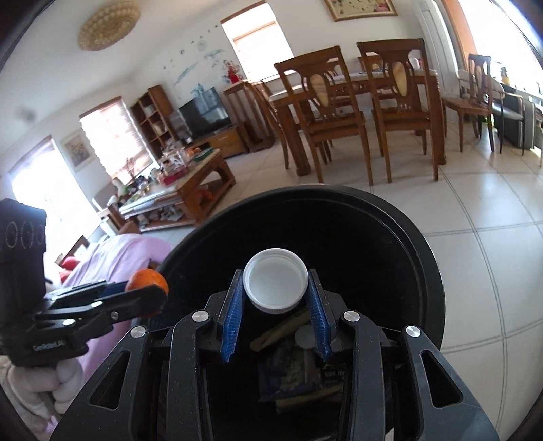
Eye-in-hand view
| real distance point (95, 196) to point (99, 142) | 104 cm. |
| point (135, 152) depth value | 337 cm. |
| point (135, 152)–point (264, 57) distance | 299 cm. |
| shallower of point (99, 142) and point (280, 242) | Point (280, 242). |
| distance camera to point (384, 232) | 17 cm. |
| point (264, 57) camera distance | 244 cm. |
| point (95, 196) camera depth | 260 cm. |
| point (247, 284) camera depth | 11 cm. |
